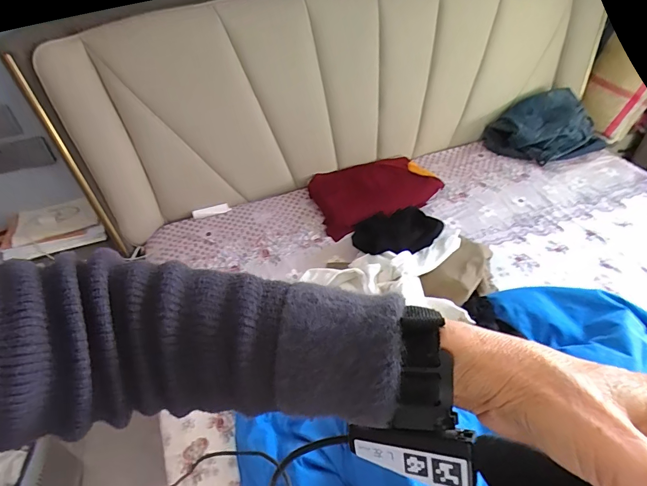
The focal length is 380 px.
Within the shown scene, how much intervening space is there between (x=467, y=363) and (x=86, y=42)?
4.126 feet

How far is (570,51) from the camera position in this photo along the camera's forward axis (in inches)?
60.67

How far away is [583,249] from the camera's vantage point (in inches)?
45.65

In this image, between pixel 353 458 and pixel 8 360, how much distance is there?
1.957 feet

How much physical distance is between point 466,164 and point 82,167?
4.424 feet

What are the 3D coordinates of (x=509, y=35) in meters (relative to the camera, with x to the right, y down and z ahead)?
(0.679, -0.758, 1.402)

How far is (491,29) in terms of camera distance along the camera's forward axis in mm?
1377

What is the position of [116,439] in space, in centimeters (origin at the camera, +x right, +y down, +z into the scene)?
(-76.0, 72.2, 141.0)

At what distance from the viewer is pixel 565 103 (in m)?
1.465

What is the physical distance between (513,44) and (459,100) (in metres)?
0.260

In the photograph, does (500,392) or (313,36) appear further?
(313,36)

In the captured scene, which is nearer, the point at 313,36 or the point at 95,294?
the point at 95,294

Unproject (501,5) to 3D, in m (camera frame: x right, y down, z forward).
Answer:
(0.622, -0.827, 1.336)

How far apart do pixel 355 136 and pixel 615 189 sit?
3.122 feet

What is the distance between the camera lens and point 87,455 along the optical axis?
1375 mm

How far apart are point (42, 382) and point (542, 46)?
1788mm

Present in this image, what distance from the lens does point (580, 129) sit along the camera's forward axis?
4.820 ft

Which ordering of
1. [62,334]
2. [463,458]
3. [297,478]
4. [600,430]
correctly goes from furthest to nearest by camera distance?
[297,478], [463,458], [62,334], [600,430]

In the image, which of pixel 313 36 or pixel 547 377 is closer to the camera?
pixel 547 377

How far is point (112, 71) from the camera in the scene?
1.061 m

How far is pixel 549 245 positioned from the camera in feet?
3.884

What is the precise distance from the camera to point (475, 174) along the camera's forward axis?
4.800ft

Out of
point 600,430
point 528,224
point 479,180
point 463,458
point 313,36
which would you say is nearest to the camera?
point 600,430
